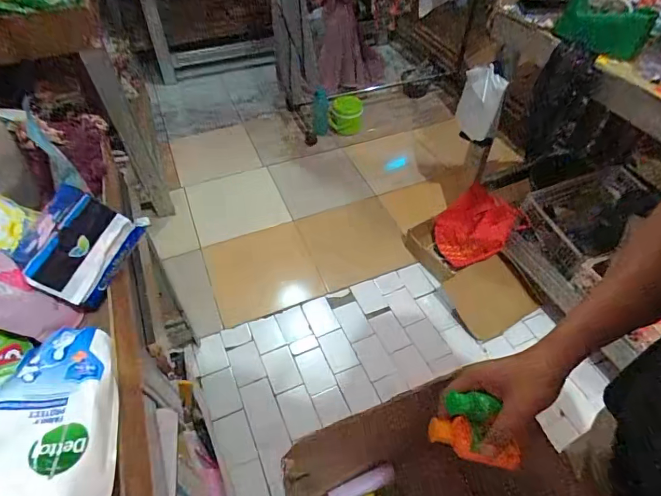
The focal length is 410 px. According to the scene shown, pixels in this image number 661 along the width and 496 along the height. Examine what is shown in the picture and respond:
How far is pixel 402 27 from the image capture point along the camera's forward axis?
2.08 meters

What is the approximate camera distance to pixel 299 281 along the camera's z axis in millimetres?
2223

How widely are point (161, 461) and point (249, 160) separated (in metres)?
1.55

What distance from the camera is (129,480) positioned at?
15.22 inches

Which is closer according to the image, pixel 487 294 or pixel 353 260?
pixel 487 294

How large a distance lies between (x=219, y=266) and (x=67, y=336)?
57.41 inches

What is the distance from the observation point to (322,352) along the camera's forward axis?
134.5 cm

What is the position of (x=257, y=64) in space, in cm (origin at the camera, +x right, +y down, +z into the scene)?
(-43.9, -110.0, 245.6)

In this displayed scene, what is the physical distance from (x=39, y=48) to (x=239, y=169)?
2.764 ft

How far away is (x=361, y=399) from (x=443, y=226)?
71.2 cm

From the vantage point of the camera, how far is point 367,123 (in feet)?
6.95

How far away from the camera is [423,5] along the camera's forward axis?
2.06 metres

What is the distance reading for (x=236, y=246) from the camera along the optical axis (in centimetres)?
183.6

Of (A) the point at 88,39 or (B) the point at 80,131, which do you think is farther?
(A) the point at 88,39

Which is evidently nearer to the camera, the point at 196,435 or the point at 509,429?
the point at 509,429

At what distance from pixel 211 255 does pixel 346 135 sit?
87.2 centimetres

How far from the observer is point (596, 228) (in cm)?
140.4

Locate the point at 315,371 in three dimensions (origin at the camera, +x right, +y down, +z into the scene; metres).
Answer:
(-0.049, 0.394, 1.308)

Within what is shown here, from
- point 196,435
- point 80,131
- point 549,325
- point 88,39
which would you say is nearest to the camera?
point 80,131

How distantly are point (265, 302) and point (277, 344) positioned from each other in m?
0.87

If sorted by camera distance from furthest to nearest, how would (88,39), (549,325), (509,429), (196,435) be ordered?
(549,325) → (88,39) → (196,435) → (509,429)

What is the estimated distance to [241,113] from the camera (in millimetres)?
2159

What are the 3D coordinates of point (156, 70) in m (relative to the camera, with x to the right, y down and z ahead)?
(-0.936, -0.955, 2.209)
